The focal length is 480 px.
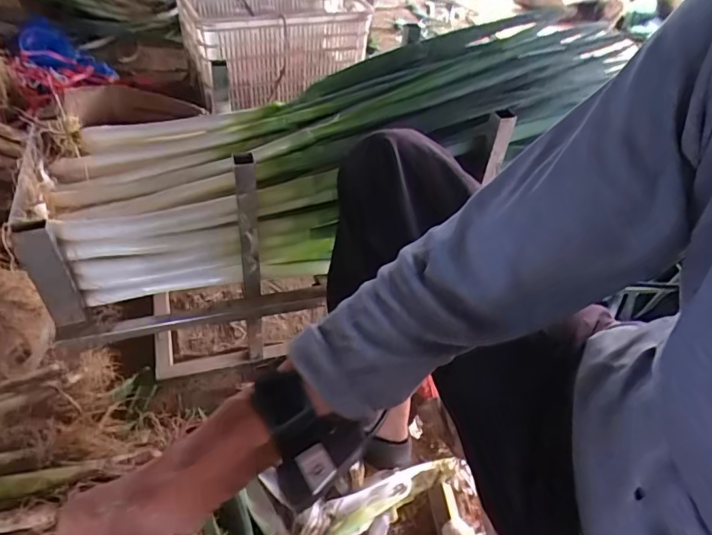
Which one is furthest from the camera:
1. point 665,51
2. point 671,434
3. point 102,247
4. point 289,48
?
point 289,48

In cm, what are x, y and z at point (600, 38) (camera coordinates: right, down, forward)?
(40.0, -37.3, 77.2)

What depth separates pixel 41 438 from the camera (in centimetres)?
69.8

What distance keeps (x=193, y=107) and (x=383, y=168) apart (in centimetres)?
83.6

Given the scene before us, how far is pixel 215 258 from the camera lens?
705mm

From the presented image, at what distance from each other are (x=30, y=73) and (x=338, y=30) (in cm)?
93.9

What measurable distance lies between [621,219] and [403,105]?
49.3 cm

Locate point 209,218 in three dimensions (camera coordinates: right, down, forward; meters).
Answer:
(-0.198, -0.067, 0.647)

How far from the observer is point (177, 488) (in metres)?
0.32

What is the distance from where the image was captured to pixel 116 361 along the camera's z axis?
88.7cm

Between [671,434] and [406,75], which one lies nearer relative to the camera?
[671,434]

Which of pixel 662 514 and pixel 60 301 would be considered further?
pixel 60 301

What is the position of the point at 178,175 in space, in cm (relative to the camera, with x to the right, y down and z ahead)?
(-26.0, -13.5, 70.0)

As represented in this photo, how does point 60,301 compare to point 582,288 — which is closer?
point 582,288

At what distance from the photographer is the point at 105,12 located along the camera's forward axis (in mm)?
2000

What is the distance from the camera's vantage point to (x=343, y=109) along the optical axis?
75.8 cm

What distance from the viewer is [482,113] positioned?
0.69 metres

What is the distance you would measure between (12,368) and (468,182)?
2.582 feet

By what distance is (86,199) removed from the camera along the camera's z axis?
27.49 inches

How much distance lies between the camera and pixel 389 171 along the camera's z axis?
0.58 m

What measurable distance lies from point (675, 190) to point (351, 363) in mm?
229

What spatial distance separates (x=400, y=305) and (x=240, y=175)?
0.42 meters

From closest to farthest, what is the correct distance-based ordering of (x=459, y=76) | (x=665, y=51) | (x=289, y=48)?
(x=665, y=51) < (x=459, y=76) < (x=289, y=48)
